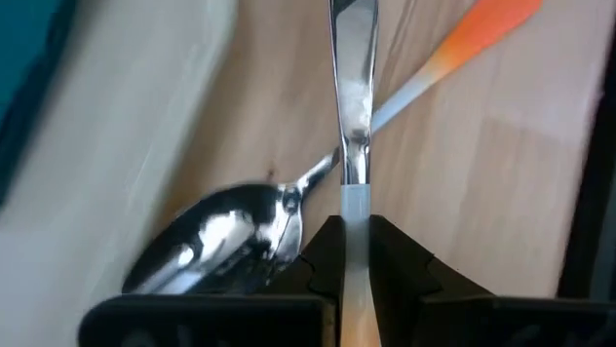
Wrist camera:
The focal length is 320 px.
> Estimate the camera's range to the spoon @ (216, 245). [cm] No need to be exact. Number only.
11
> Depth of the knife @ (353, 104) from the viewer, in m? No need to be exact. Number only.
0.10
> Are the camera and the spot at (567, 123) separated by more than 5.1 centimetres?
yes
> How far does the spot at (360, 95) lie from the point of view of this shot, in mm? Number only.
100
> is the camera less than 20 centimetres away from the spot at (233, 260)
yes
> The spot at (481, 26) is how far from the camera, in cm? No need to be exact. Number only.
13
